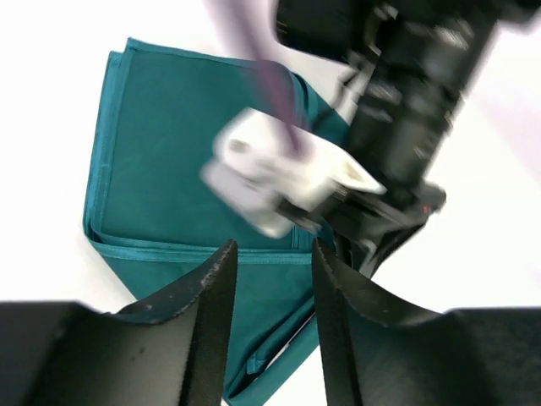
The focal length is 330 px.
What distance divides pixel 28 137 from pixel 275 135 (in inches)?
9.30

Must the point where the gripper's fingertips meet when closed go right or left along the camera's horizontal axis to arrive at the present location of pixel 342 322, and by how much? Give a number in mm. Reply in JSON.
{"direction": "right", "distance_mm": 17}

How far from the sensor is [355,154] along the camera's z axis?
0.18 m

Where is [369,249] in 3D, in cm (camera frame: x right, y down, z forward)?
(5.5, 2.6, 19.1)

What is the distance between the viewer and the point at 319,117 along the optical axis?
1.057 feet

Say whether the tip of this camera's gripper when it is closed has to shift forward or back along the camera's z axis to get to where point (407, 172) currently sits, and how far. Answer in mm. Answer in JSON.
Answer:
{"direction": "forward", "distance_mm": 30}

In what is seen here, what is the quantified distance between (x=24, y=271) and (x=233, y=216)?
0.16m

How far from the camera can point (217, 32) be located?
0.33 m

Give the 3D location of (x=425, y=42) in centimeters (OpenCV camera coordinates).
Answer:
(7.5, -8.1, 16.4)

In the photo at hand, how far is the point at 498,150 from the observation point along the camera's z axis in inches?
14.37

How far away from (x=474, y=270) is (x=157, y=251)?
292mm

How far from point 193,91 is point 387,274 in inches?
9.58

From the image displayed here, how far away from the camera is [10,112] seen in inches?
10.58

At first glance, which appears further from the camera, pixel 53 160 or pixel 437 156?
pixel 437 156

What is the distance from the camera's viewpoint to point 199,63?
31.5 centimetres

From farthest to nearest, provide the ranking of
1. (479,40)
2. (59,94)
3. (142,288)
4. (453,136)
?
(453,136)
(59,94)
(142,288)
(479,40)

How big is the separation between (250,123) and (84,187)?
0.592ft

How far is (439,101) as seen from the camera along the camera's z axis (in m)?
0.17

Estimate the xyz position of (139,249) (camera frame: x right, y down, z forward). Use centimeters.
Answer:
(-10.6, 3.5, 25.7)

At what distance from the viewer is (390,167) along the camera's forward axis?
0.578 ft

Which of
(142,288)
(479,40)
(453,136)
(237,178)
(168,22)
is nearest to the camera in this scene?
(237,178)

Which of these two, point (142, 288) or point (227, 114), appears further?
point (227, 114)

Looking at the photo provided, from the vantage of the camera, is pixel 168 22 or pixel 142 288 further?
pixel 168 22

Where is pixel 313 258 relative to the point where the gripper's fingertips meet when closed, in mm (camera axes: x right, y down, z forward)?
(17, 3, -15)

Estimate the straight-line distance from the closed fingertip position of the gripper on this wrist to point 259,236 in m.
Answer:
0.13

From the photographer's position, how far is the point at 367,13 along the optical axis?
0.18m

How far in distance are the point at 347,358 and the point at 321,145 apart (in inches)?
3.17
